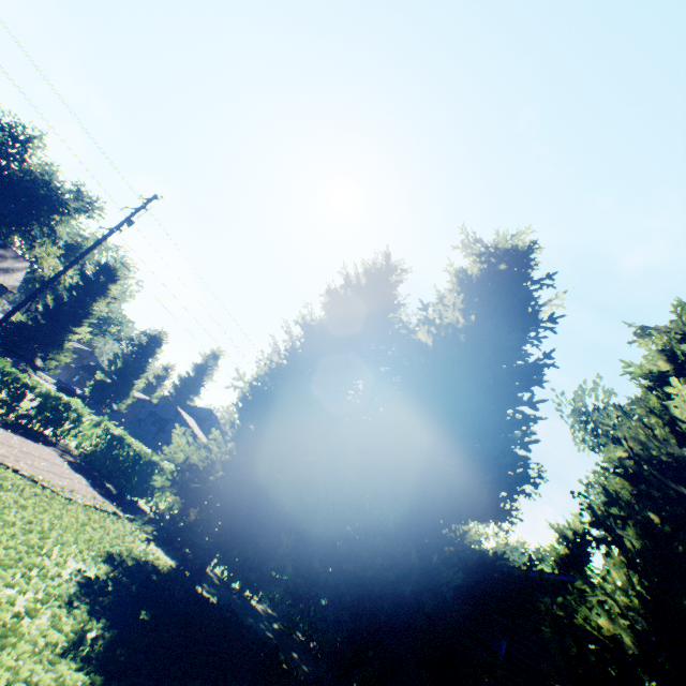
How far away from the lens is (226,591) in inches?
390

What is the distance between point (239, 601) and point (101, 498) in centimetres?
575

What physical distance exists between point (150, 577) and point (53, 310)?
39.2m

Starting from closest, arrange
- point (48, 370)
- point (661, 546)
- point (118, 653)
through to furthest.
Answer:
point (118, 653) < point (661, 546) < point (48, 370)

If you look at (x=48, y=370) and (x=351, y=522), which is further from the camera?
(x=48, y=370)

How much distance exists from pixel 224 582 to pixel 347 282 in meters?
10.4

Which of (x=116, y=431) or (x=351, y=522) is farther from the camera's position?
(x=116, y=431)

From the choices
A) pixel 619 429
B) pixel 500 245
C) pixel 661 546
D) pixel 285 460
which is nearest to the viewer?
pixel 661 546

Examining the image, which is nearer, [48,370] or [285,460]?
[285,460]

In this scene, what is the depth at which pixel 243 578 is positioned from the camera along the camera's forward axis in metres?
8.14

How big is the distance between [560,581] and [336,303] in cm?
1364

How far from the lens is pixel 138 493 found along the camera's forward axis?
12.8 m

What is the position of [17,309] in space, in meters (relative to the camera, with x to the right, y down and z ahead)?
(-13.67, -1.42, 14.41)

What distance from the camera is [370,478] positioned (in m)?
7.78

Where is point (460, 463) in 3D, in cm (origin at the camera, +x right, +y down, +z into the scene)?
(263, 270, 769)

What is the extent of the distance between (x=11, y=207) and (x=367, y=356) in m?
66.1

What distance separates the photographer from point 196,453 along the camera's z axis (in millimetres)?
8688

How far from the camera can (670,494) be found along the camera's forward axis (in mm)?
5914

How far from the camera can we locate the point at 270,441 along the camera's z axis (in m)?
9.77

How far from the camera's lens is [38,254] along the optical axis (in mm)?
45250

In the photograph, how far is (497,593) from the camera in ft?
22.2

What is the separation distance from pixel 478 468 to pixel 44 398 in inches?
677

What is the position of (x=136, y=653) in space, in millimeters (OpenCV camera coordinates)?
(-3015, 4534, 5012)
